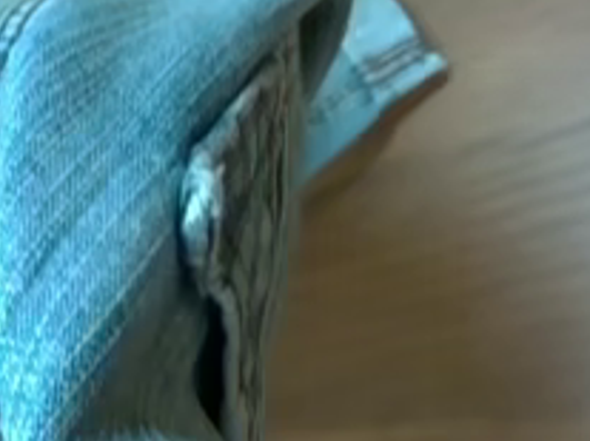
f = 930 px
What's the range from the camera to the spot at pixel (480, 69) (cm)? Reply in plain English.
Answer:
The range from the camera to the spot at pixel (480, 69) is 43.8 centimeters.
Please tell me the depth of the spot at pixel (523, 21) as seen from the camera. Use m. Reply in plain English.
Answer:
The range from the camera to the spot at pixel (523, 21) is 0.434 meters.
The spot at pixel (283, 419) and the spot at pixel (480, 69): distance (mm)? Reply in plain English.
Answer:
A string stretched from the spot at pixel (283, 419) to the spot at pixel (480, 69) would measure 183 millimeters.
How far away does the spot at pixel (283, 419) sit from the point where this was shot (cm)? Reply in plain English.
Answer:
The distance between the lens and the spot at pixel (283, 419) is 44.4 centimeters.
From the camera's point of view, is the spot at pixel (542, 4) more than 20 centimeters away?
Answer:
yep
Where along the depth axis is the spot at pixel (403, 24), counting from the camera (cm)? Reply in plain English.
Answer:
The camera is separated from the spot at pixel (403, 24) by 45.2 centimeters.
